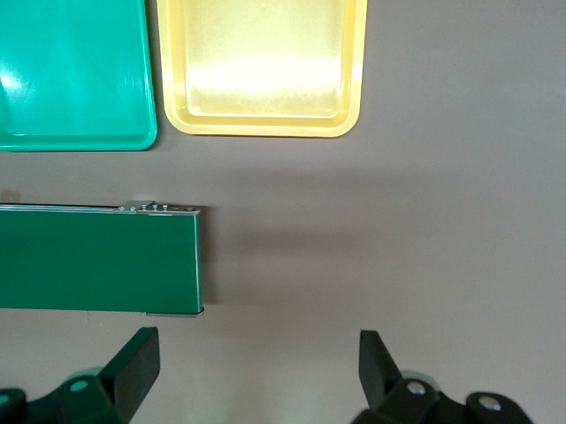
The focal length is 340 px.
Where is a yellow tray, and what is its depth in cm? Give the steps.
Position in the image: (252, 66)
Edges: (162, 68), (361, 68)
Apparent size = 361 - 162 = 199 px
Physical size ~ 26.3 cm
Depth = focal length * physical size / apparent size = 340 * 26.3 / 199 = 44.9 cm
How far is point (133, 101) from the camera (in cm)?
48.3
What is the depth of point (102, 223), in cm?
46.2
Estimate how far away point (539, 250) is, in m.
0.537
